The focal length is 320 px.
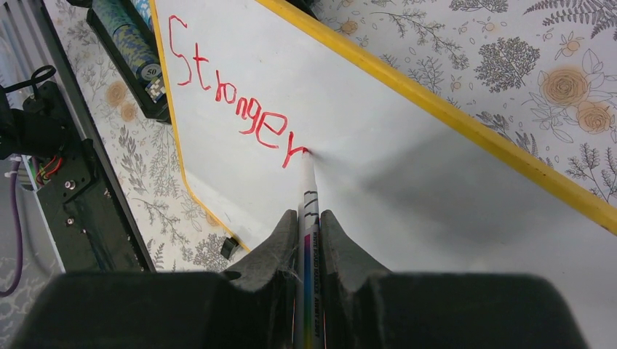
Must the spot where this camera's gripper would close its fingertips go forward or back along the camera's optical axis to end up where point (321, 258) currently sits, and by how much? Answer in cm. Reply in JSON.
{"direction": "back", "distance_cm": 3.1}

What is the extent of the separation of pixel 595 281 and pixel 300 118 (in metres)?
0.149

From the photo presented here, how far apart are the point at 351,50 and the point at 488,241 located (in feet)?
0.344

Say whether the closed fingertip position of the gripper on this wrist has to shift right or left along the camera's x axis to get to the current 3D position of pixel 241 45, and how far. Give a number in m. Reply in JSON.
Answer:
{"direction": "left", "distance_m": 0.039}

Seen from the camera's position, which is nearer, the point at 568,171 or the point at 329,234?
the point at 329,234

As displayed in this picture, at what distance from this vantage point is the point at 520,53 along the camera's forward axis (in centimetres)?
32.9

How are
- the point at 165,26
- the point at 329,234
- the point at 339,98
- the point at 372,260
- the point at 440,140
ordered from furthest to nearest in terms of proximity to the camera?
the point at 165,26 → the point at 339,98 → the point at 440,140 → the point at 329,234 → the point at 372,260

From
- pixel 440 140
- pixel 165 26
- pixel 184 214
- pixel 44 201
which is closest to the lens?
pixel 440 140

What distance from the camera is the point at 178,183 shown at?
42.7cm

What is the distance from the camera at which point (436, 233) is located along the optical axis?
0.521ft

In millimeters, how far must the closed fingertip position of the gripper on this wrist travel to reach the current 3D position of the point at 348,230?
67

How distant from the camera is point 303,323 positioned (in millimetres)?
99

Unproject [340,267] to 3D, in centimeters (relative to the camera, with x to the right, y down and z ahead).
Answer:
(0.7, 2.3, 7.9)

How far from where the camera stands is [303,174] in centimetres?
16.8

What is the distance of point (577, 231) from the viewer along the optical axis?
0.371ft

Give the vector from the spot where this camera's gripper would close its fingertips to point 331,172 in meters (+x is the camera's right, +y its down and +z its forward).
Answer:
(0.013, -0.022, 0.038)

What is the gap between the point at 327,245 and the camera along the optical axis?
10.0 cm

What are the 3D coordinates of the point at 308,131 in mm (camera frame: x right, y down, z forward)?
(-2, -26, 180)

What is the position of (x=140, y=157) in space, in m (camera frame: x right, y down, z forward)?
(-0.246, -0.030, 0.449)

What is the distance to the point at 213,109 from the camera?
0.781ft

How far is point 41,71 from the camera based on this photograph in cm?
48.1

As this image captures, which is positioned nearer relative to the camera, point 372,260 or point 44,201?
point 372,260

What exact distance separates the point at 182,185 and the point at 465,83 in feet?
1.217

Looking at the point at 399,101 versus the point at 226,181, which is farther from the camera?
the point at 226,181

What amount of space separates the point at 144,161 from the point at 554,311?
0.492 metres

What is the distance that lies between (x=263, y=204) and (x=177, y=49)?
0.136 metres

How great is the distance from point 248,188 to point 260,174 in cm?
3.4
